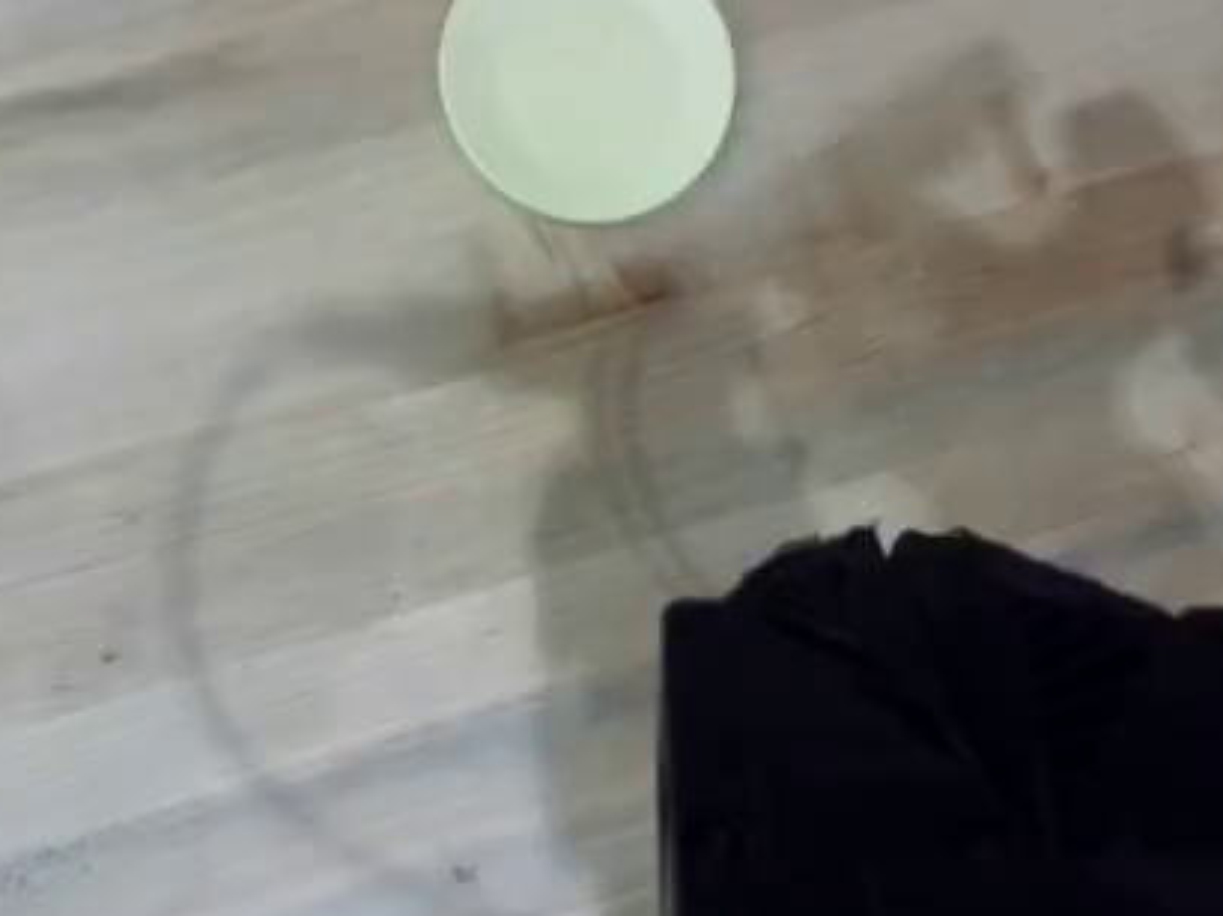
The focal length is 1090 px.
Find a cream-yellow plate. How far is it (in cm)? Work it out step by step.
Location: (583, 67)
Opposite edges: (439, 79), (735, 79)
Apparent span = 735 - 439 = 296 px
Physical span ≈ 11.5 cm
Distance from the camera = focal length * physical span / apparent span = 1090 * 11.5 / 296 = 42.3 cm
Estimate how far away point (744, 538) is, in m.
0.445
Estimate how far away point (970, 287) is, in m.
0.451
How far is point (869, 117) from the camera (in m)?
0.443
